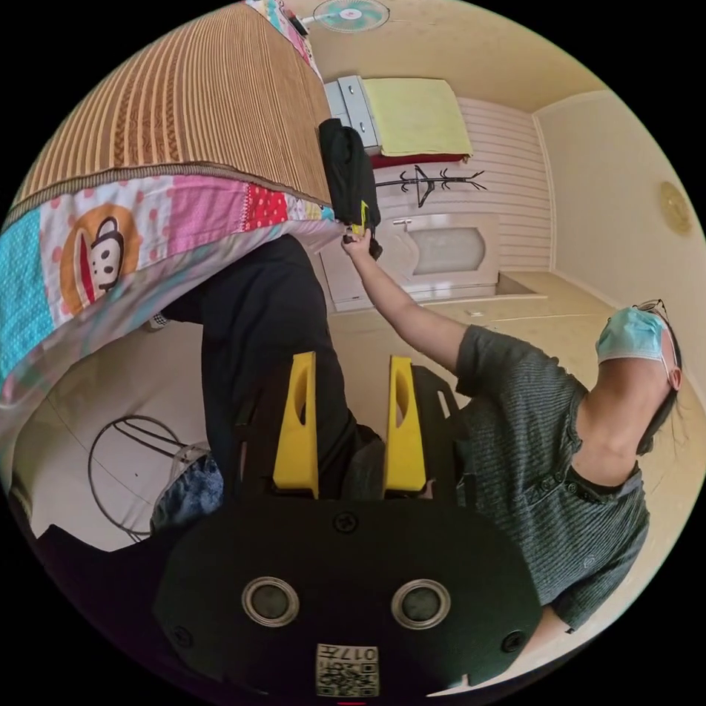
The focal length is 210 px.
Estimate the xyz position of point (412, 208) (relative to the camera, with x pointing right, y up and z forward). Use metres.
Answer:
(0.705, 1.722, 2.095)

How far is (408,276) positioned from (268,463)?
2831 millimetres

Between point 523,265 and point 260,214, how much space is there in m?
3.410

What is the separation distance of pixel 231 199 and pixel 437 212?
267.4 centimetres

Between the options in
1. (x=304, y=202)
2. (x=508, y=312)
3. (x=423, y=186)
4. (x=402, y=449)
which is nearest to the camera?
(x=402, y=449)

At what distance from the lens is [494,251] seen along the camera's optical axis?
7.234 feet

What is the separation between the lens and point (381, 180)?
1939mm

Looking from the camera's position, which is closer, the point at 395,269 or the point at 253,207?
the point at 253,207

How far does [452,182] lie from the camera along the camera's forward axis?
5.963 ft

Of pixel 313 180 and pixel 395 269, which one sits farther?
pixel 395 269

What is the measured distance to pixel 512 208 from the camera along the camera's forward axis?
182.9 centimetres

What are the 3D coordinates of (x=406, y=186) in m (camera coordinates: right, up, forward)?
(0.607, 1.934, 1.934)

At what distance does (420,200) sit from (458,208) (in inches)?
19.60

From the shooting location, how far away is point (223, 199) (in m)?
0.186

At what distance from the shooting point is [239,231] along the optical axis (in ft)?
0.803

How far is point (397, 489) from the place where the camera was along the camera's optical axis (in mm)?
59

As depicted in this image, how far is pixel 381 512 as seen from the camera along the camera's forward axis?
46 millimetres

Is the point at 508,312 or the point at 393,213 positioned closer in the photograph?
the point at 508,312

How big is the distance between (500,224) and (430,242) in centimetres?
103.7

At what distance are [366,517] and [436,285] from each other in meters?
2.936

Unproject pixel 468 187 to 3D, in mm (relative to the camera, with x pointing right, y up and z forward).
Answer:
(1376, 1996, 1819)

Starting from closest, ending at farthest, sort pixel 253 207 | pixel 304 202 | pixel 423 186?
1. pixel 253 207
2. pixel 304 202
3. pixel 423 186

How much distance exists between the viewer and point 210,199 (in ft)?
0.547
